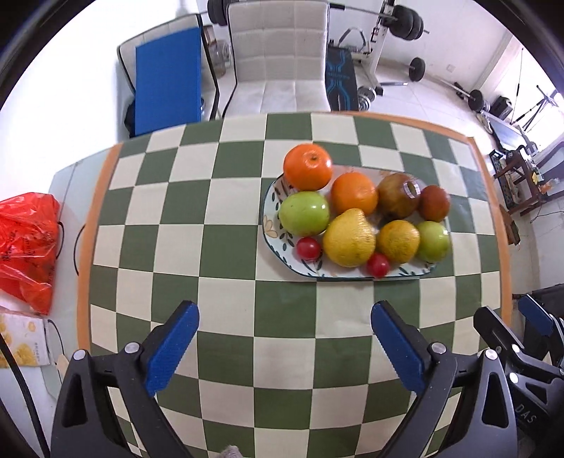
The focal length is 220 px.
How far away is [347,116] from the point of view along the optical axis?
0.35m

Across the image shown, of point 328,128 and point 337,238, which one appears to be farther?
point 328,128

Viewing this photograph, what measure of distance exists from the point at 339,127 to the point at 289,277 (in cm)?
27.4

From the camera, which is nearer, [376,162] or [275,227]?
[275,227]

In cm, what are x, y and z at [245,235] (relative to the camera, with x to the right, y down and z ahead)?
(-5.2, -0.5, 29.5)

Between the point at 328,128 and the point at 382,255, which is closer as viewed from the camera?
the point at 382,255

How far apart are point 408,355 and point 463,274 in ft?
1.08

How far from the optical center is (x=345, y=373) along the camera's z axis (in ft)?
0.81

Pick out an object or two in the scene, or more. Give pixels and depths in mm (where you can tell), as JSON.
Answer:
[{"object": "yellow-printed packet", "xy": [21, 347]}, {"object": "red plastic bag", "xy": [26, 247]}, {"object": "oval patterned plate", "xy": [270, 226], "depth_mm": 273}, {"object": "padded white chair", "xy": [279, 60], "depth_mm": 693}]

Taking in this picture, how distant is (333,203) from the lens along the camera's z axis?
0.27 meters

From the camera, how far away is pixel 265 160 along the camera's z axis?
32.5cm

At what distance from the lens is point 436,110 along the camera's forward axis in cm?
133.8

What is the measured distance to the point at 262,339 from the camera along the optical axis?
0.26 metres

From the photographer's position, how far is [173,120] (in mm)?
672

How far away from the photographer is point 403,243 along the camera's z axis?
0.752 feet

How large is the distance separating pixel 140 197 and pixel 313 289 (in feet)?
1.06

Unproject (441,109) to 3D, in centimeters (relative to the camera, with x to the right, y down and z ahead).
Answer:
(148.2, -122.8, 134.8)

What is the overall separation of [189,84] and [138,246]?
2.264 ft
